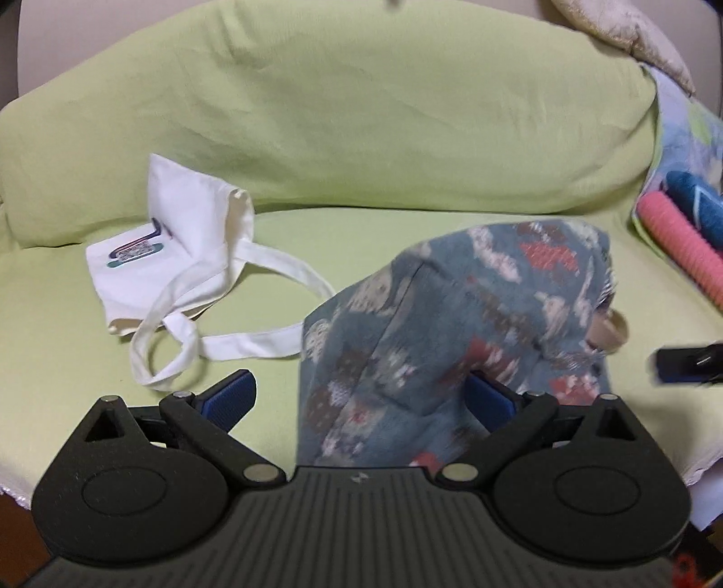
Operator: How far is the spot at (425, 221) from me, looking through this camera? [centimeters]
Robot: 55.9
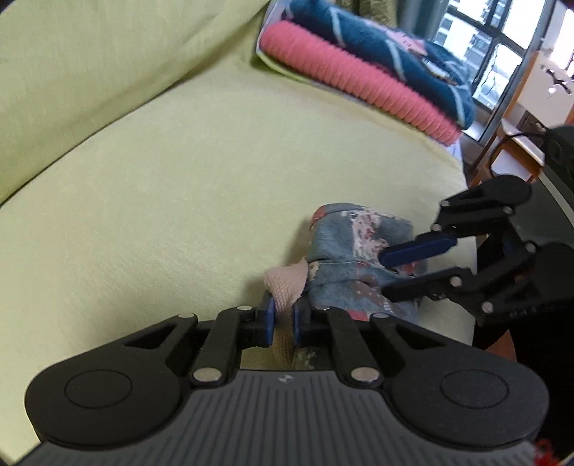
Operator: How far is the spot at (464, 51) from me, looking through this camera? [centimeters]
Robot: 207.1
